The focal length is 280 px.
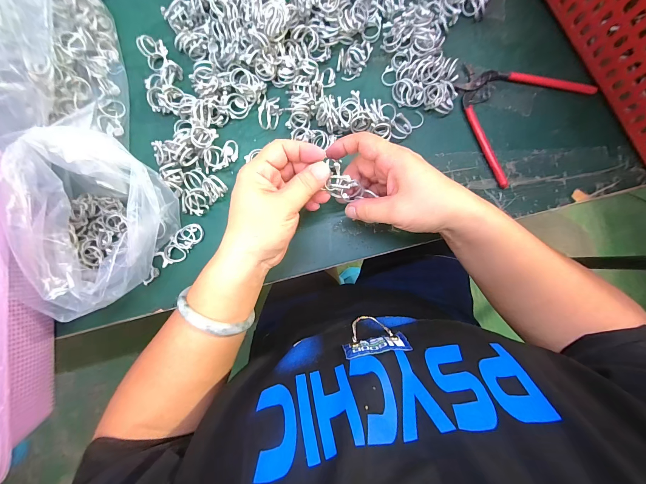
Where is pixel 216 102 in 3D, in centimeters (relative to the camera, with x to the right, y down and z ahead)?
(-11.9, -15.6, 31.3)

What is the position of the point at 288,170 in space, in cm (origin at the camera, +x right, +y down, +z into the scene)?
(-3.1, -6.6, 25.4)

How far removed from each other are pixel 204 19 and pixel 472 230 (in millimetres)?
374

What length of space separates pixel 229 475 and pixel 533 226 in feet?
3.853

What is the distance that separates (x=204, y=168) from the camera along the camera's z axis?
0.317 metres

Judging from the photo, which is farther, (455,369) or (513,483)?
(455,369)

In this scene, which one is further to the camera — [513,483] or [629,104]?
[629,104]

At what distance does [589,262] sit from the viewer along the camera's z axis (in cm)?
84.2

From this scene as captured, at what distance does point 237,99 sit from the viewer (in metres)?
0.314

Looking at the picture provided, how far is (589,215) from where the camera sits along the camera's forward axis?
103.9 cm

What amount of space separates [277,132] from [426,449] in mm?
320

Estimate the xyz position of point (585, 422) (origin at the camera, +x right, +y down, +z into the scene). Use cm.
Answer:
(14.8, 10.2, 15.7)

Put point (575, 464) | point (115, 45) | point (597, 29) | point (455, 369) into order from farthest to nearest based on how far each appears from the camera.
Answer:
point (115, 45) → point (597, 29) → point (455, 369) → point (575, 464)

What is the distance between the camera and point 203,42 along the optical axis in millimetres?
323

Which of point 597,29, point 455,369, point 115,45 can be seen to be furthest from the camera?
point 115,45

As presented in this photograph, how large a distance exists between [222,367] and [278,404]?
3.36 inches

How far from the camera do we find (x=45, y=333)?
0.946ft

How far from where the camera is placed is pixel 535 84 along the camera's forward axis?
325 mm

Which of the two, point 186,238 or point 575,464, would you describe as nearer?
point 575,464

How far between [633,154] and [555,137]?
3.28 inches

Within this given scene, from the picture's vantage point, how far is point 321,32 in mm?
317

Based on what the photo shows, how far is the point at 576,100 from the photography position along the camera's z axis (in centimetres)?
32.6

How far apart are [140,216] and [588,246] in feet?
4.229
